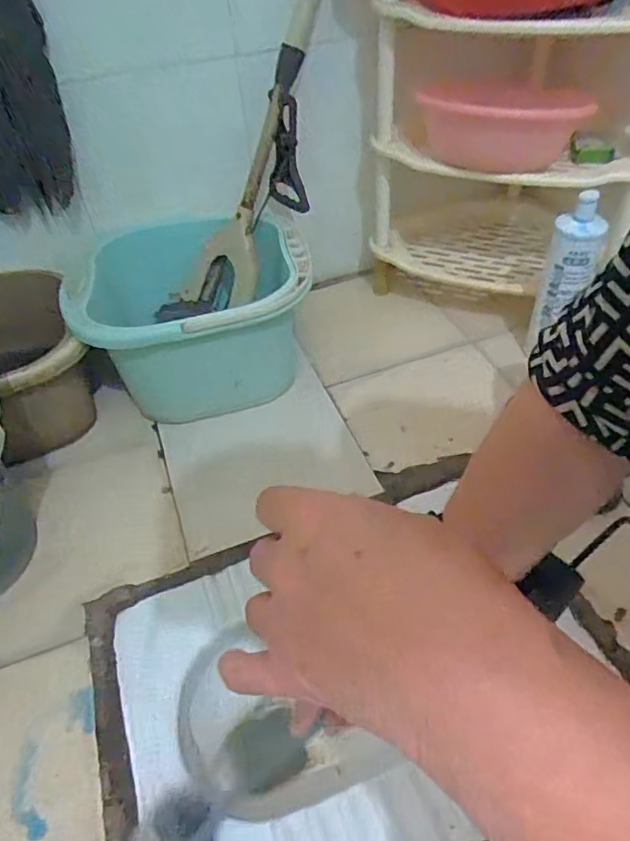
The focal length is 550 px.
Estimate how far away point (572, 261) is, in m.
0.87
